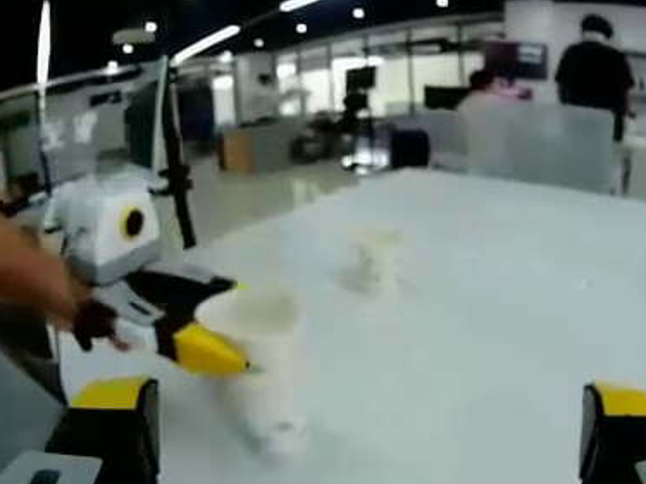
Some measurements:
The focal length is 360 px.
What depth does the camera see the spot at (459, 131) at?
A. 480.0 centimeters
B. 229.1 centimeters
B. 229.1 centimeters
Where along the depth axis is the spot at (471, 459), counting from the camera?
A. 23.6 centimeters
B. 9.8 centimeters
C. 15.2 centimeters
A. 23.6 centimeters
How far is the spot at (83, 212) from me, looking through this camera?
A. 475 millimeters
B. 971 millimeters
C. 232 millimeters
C. 232 millimeters
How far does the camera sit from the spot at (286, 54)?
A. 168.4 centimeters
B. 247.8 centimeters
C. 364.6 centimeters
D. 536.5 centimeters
D. 536.5 centimeters
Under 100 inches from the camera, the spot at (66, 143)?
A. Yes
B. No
B. No
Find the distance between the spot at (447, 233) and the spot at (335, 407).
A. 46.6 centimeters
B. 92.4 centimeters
A. 46.6 centimeters
